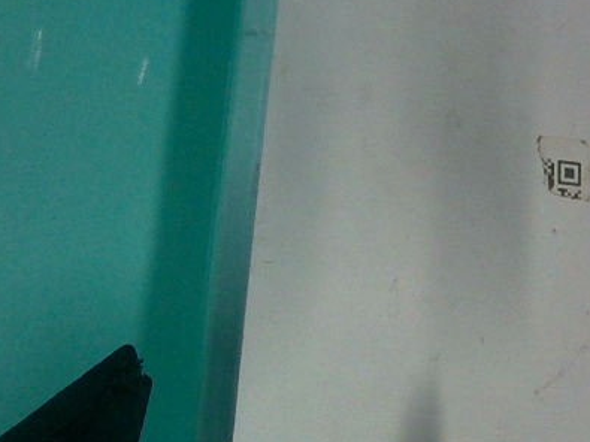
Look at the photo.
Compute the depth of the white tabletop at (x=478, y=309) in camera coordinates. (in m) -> 0.165 metres
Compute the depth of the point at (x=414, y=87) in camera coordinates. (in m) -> 0.178 metres
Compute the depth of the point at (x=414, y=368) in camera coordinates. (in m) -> 0.161 metres
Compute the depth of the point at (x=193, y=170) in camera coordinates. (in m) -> 0.170 metres
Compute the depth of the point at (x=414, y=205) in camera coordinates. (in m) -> 0.170 metres
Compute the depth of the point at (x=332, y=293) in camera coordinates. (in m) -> 0.163 metres
